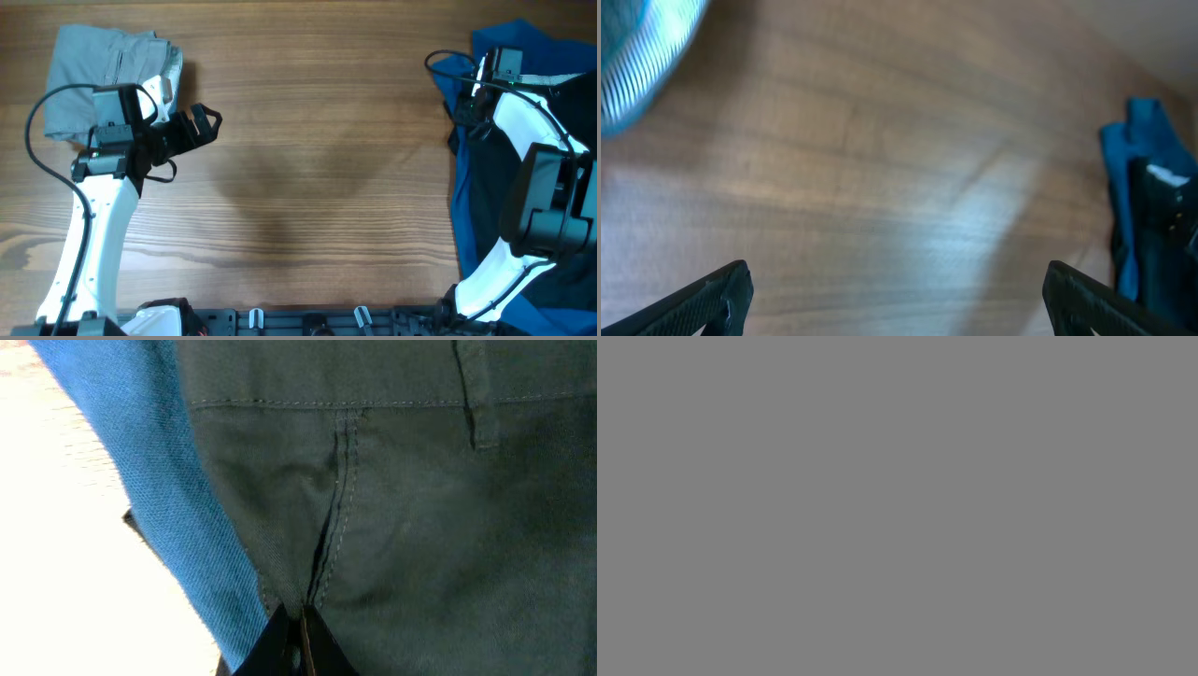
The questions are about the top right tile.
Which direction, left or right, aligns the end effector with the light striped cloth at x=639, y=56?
left
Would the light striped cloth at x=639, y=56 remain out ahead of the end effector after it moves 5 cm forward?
yes
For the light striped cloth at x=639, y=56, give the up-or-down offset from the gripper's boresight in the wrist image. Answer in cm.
up by 5.7 cm
